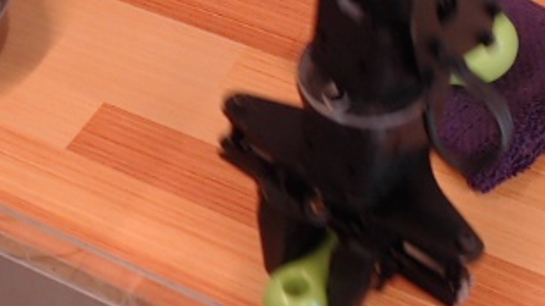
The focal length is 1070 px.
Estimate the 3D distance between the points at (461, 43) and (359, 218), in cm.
8.7
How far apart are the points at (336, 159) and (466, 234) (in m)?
0.048
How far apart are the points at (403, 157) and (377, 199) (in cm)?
1.6
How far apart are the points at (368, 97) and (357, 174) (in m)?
0.036
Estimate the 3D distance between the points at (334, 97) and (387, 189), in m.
0.050
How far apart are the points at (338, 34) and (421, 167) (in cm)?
7.5
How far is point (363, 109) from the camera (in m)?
0.310
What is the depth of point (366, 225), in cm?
36.1
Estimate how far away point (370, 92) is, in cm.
30.4
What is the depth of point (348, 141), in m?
0.326
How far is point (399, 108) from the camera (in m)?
0.313
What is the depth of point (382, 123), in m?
0.309
